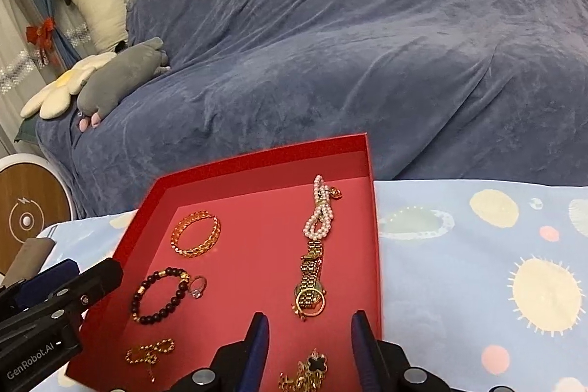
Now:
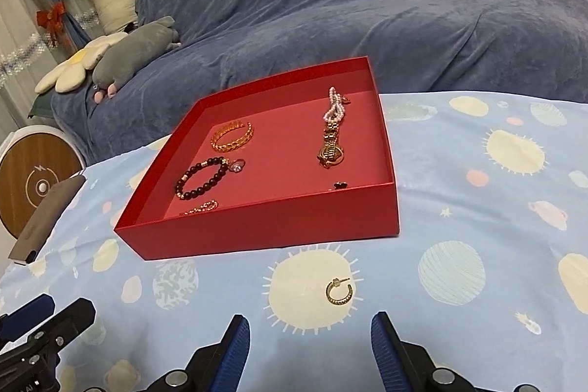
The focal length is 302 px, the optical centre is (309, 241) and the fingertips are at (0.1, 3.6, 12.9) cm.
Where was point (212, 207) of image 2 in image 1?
[168, 349]
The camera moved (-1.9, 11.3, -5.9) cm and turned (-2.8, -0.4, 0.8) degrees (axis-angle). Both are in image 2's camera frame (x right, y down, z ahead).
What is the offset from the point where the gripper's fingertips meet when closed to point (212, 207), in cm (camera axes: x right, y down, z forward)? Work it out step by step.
In image 1: (168, 349)
Lens distortion: too large to triangulate
Estimated depth ≈ 28.5 cm
Right of the camera ≈ -9.5 cm
Down from the camera ≈ -3.3 cm
From the fingertips = (right, down, depth) - fingertips = (-9.5, -3.3, 28.5) - (0.1, 3.6, 12.9) = (-9.6, -6.9, 15.6) cm
Between the fingers? no
